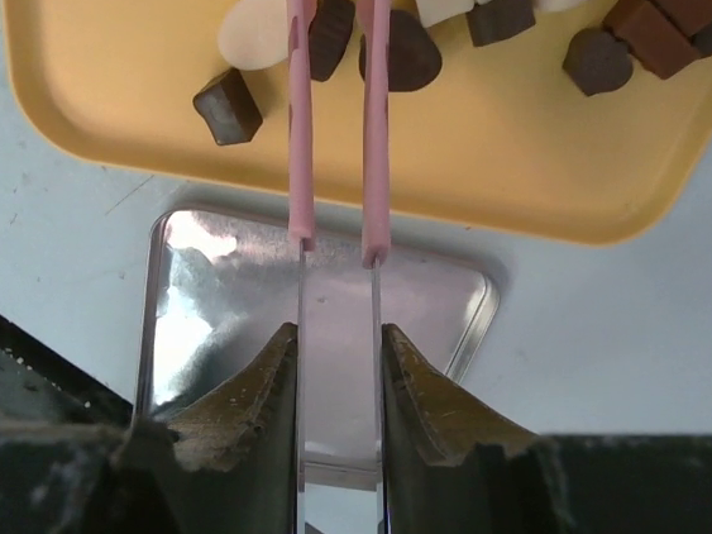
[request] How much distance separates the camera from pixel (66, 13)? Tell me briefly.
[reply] 21.9 centimeters from the camera.
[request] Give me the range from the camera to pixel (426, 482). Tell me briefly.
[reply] It's about 6.4 centimeters away.
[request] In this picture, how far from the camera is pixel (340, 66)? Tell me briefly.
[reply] The depth is 23.6 centimeters.
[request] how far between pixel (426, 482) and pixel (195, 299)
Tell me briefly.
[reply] About 25.1 centimeters apart.
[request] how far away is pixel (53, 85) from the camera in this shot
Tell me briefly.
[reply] The camera is 23.3 centimeters from pixel (53, 85).
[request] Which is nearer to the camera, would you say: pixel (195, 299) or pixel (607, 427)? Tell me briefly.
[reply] I'd say pixel (195, 299).
